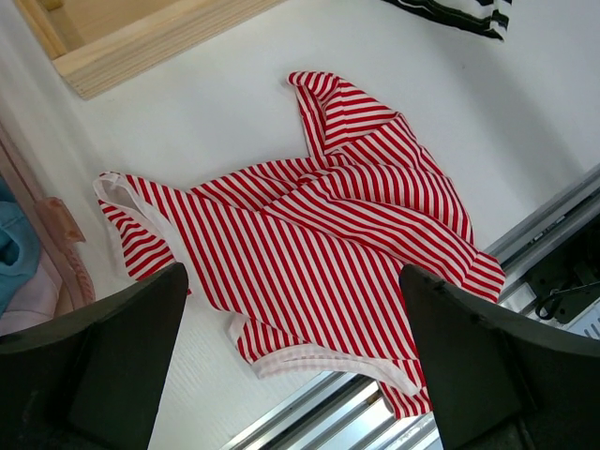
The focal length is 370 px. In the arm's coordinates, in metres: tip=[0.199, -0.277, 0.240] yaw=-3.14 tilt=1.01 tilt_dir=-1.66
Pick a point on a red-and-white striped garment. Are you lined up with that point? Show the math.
Red-and-white striped garment: at (298, 246)
Where the gripper would land, going straight down: (268, 277)
Error right in the picture: about 0.028 m
Error up in the picture: about 0.030 m
Picture right, in the arm's axes = (cos(yaw), sin(yaw)) = (cos(-3.14), sin(-3.14)) = (-1.000, -0.002)
Picture up, in the arm's axes = (-sin(yaw), cos(yaw)) = (0.002, -1.000)
Move = error right * picture right + error up * picture up = 0.028 * (-1.000, -0.002) + 0.030 * (0.002, -1.000) = (-0.028, -0.030) m
Target = tip + move = (0.199, -0.277) + (-0.028, -0.030) = (0.171, -0.307) m
Distance to move = sqrt((-0.028)^2 + (-0.030)^2) = 0.041 m
Lined up (within 0.02 m)? 0.041 >= 0.02, so no
